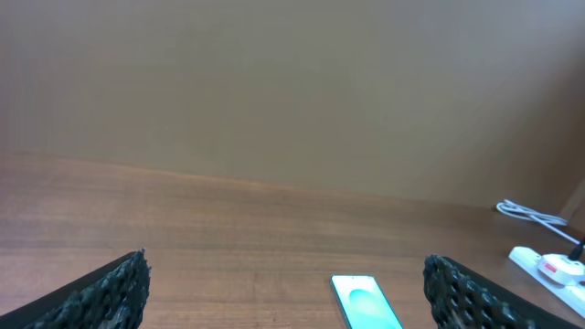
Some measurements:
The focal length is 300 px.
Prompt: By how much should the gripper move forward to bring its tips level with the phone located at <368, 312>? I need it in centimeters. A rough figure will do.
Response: Along the tool axis, the phone located at <368, 312> sits beyond the tool tip by 18 cm.

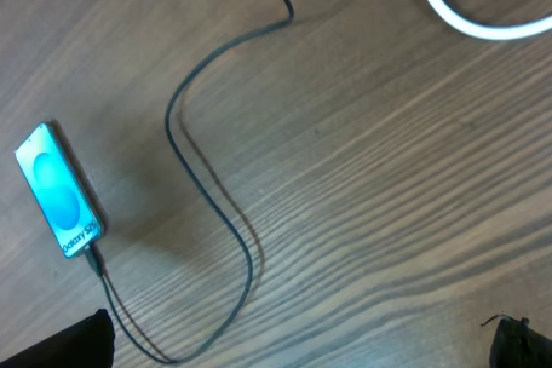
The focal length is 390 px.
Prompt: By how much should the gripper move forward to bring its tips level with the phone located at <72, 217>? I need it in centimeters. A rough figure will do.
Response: Along the tool axis, the phone located at <72, 217> sits beyond the tool tip by 30 cm.

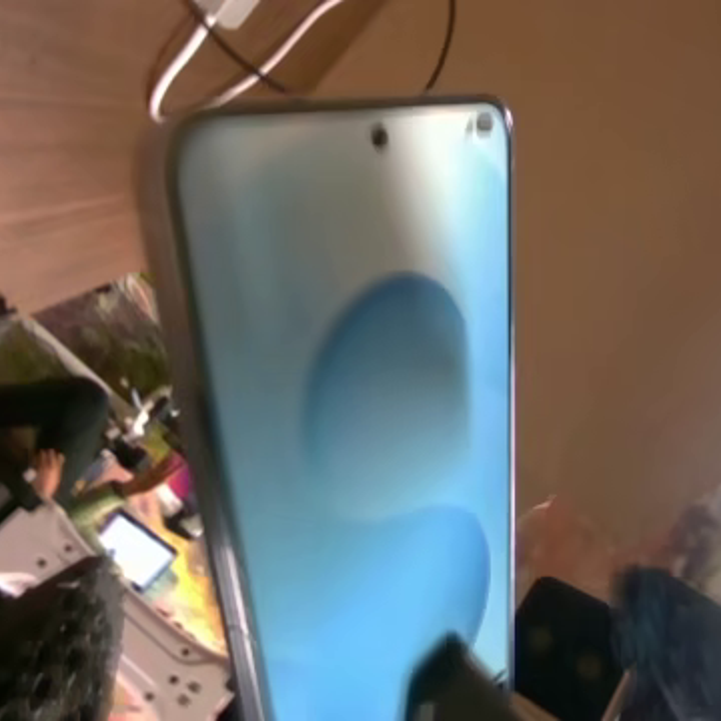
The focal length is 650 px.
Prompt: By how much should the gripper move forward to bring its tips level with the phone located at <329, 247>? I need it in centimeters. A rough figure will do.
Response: Along the tool axis, the phone located at <329, 247> sits beyond the tool tip by 2 cm.

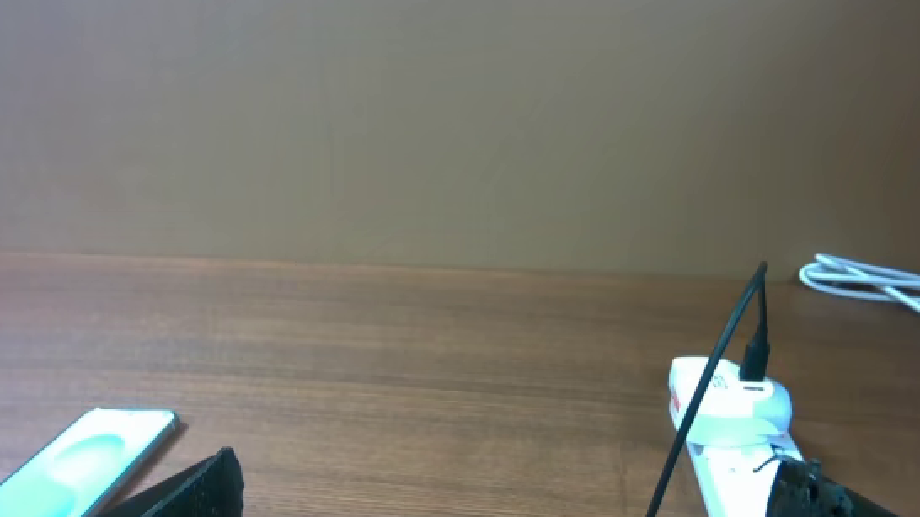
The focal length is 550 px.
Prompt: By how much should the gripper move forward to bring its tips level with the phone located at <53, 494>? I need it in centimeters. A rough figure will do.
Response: Along the tool axis, the phone located at <53, 494> sits beyond the tool tip by 16 cm.

